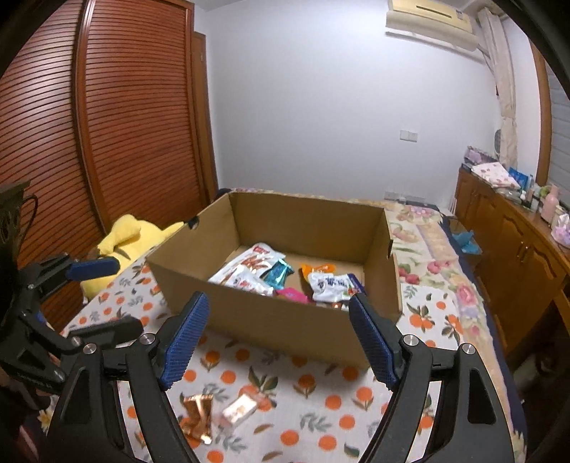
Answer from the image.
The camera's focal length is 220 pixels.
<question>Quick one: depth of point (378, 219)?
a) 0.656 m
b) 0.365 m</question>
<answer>b) 0.365 m</answer>
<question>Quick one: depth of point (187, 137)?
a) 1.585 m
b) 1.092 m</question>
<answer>b) 1.092 m</answer>
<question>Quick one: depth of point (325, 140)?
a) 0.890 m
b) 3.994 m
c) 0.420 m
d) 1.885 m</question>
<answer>d) 1.885 m</answer>
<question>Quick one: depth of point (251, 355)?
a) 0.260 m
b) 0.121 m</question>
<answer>a) 0.260 m</answer>
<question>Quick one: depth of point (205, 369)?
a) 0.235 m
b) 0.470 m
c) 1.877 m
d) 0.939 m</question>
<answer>a) 0.235 m</answer>
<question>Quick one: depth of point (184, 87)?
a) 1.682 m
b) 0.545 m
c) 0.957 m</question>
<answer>c) 0.957 m</answer>
